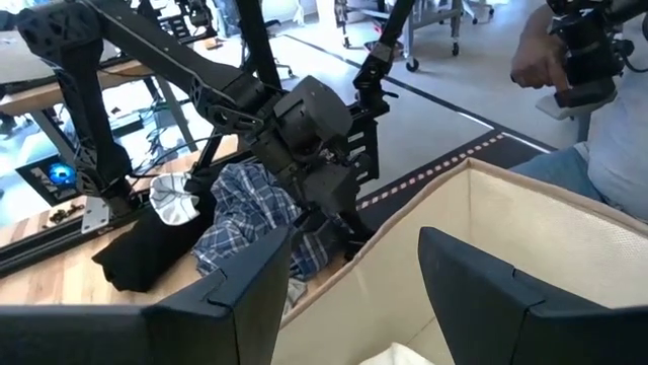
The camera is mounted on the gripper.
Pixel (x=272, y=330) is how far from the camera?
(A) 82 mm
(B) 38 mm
A
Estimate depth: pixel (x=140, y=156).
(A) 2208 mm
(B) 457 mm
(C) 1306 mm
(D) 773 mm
A
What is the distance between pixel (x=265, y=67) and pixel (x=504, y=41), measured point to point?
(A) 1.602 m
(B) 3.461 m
B
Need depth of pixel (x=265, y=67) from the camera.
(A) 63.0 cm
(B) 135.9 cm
A
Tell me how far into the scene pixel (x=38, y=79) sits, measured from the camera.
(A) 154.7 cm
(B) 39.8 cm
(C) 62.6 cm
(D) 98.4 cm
A
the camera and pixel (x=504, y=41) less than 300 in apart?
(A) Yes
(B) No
A
